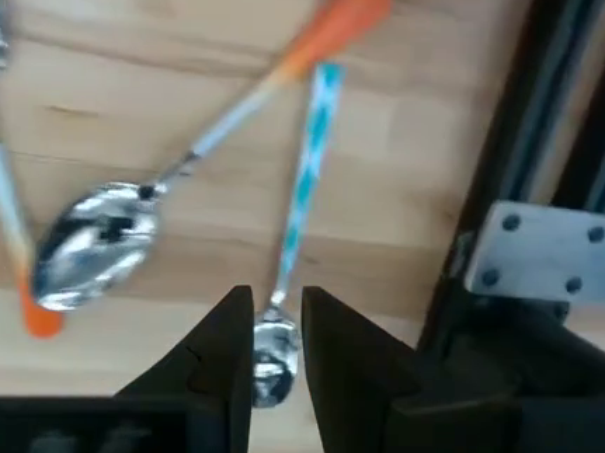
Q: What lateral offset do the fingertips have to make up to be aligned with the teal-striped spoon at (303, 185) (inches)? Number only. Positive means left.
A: -0.9
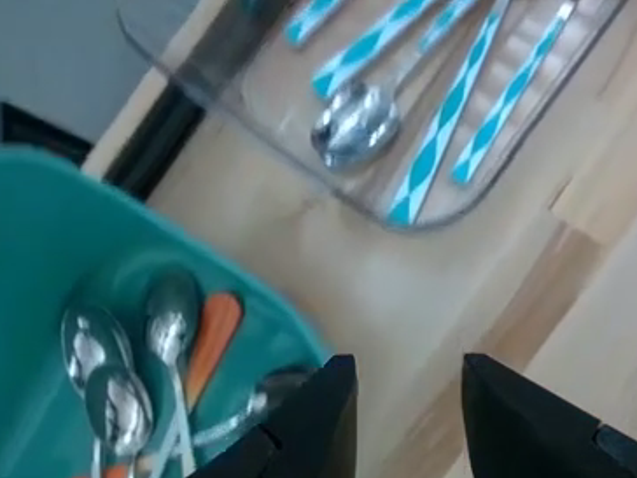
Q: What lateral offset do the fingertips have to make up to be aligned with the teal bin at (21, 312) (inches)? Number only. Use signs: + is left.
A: 7.1
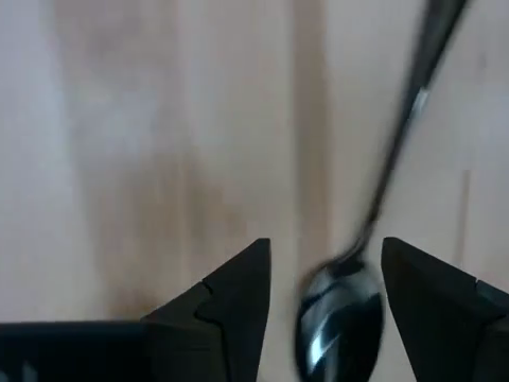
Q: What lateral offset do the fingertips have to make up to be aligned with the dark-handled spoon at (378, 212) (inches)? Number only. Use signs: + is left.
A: -1.1
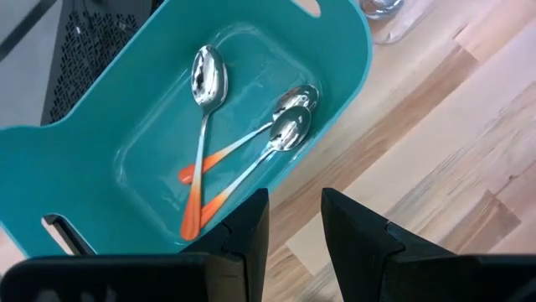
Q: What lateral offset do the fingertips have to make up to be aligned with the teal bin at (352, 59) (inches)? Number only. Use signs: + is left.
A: -1.9
